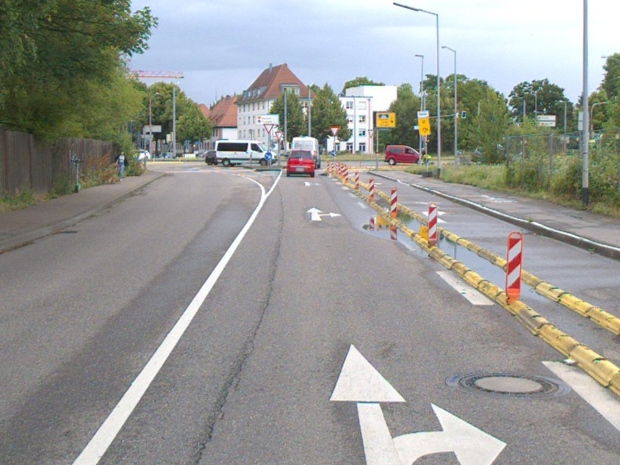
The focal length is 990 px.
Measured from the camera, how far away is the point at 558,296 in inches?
408

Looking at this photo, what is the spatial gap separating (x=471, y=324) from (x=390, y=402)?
2.94 metres

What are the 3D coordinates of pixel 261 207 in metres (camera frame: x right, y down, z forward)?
(-1.22, -0.60, 24.87)

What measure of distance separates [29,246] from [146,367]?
9.42 m

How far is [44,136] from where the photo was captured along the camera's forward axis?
3191 cm

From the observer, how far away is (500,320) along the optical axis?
892cm

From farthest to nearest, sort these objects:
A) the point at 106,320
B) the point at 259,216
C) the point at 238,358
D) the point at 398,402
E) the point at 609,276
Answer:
the point at 259,216 → the point at 609,276 → the point at 106,320 → the point at 238,358 → the point at 398,402

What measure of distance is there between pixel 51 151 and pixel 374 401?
30502 mm

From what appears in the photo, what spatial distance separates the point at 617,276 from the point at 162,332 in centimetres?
660

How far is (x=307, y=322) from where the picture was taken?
8.58 m

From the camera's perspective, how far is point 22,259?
540 inches

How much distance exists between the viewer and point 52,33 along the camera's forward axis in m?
27.4

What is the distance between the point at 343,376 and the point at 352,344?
1.12 m

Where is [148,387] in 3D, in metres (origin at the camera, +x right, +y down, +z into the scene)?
(-1.02, 0.93, 6.27)

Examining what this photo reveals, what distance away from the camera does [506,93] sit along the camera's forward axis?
76642mm

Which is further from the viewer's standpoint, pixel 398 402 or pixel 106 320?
pixel 106 320

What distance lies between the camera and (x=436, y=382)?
639cm

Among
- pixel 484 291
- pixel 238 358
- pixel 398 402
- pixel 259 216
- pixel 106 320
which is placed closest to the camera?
pixel 398 402

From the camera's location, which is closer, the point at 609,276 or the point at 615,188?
the point at 609,276

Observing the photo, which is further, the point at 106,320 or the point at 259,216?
the point at 259,216

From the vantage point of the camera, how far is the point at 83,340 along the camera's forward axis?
26.1 ft

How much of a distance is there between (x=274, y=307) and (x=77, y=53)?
16.3 m

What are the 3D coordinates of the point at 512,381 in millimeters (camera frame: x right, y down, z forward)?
(1324, 925, 6486)
